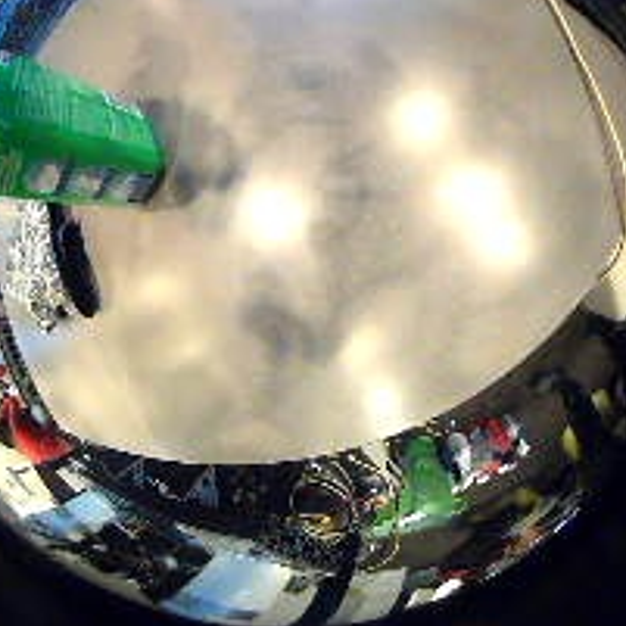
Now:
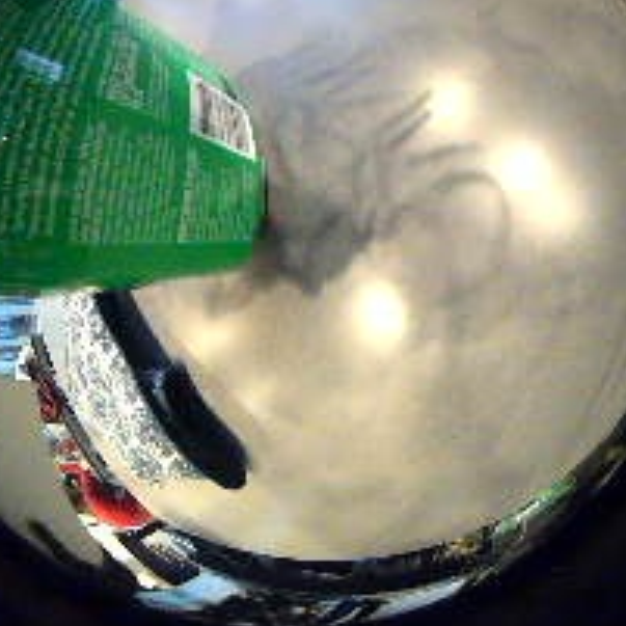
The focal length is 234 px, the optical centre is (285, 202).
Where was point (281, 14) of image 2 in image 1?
[182, 15]
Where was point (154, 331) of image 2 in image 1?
[71, 203]
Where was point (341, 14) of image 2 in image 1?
[206, 21]
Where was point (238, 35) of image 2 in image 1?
[158, 25]
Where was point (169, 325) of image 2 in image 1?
[79, 197]
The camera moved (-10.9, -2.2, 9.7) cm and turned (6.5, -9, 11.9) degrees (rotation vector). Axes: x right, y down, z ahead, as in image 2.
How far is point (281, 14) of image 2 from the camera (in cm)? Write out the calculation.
Match in image 1: (182, 15)
Lens distortion: too large to triangulate
Estimated depth ≈ 13.3 cm
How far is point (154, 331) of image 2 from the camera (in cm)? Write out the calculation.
Match in image 1: (71, 203)
Lens distortion: too large to triangulate
Estimated depth ≈ 14.9 cm
